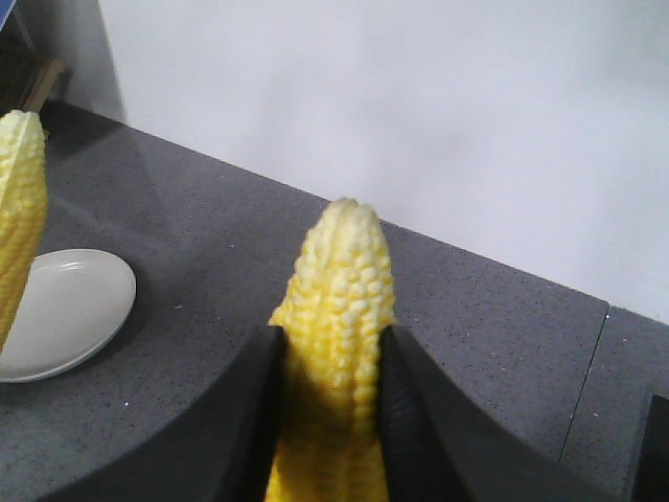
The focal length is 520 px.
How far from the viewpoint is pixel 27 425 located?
536 millimetres

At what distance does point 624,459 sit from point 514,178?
30.6 centimetres

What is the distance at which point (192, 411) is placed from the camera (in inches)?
3.16

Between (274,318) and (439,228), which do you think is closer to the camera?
(274,318)

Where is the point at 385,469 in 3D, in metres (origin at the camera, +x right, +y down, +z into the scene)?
(0.010, 0.048, 0.109)

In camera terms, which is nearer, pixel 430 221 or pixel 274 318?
pixel 274 318

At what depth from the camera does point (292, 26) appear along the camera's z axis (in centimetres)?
66.9

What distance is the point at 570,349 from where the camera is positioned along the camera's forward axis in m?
0.574

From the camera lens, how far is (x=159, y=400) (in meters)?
0.552

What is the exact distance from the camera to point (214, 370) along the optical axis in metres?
0.576

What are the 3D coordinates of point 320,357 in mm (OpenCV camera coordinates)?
(-3, 25, 107)

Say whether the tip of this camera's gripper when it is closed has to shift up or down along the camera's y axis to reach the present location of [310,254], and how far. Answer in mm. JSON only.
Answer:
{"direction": "up", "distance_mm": 26}

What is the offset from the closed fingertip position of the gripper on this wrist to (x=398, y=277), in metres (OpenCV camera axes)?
(0.082, 0.023, 0.550)

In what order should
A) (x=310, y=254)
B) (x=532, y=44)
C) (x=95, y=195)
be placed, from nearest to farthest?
(x=310, y=254) < (x=532, y=44) < (x=95, y=195)

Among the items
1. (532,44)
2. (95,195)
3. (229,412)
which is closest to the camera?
(229,412)

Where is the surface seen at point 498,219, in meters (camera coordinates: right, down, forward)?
(0.203, -0.022, 0.652)

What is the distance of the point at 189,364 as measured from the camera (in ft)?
1.914

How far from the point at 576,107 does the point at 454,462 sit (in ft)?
1.774

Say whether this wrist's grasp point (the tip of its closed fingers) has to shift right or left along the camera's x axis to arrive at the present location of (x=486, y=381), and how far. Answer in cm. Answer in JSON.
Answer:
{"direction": "right", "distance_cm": 15.8}

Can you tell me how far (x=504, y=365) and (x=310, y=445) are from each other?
498 mm

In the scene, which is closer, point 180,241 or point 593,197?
point 593,197

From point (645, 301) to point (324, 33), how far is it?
495 millimetres

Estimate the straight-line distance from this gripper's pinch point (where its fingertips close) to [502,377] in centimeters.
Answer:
47.9

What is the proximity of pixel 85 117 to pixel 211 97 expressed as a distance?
341mm

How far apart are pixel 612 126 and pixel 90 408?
605 millimetres

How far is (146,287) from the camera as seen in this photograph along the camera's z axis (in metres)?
0.676

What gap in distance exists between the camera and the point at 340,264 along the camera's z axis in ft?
0.360
